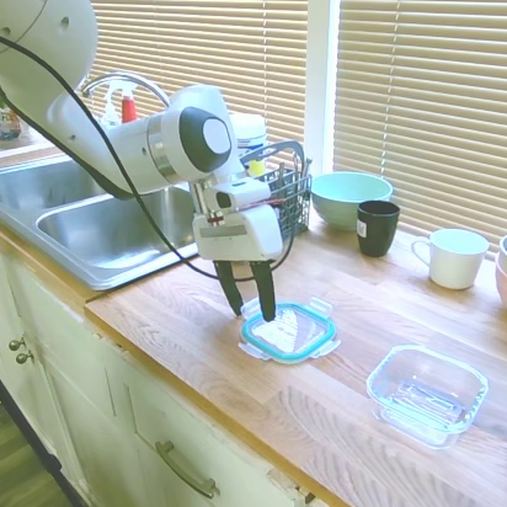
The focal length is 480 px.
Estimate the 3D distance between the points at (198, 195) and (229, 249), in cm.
9.3
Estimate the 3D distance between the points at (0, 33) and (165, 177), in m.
0.263
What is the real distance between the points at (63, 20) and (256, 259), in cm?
38.2
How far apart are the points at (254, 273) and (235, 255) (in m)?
0.041
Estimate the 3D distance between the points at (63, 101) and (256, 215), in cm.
27.3
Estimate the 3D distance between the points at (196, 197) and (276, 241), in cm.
13.9
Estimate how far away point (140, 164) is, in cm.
60.8
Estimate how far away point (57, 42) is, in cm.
39.8
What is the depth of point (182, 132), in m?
0.582
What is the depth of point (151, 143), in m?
0.594
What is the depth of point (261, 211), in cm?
66.5
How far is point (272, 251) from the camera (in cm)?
67.0
